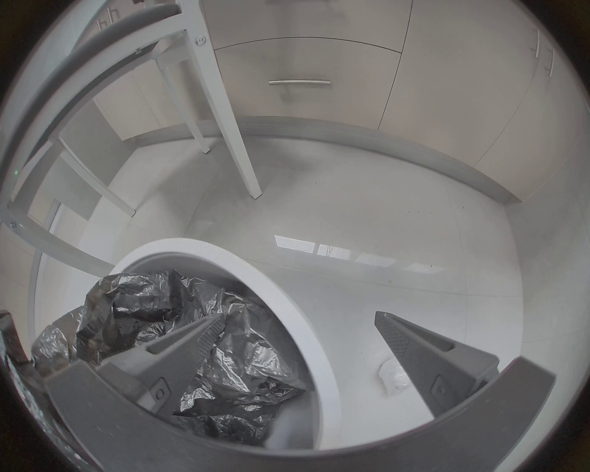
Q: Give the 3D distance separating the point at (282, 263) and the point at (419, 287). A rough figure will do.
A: About 33 centimeters.
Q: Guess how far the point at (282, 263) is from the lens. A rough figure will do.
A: About 34 centimeters.
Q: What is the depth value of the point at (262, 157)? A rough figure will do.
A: About 49 centimeters.
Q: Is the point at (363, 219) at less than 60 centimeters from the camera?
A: Yes.
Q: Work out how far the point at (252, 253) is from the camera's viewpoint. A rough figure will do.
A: About 36 centimeters.
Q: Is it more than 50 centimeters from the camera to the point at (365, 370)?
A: No.
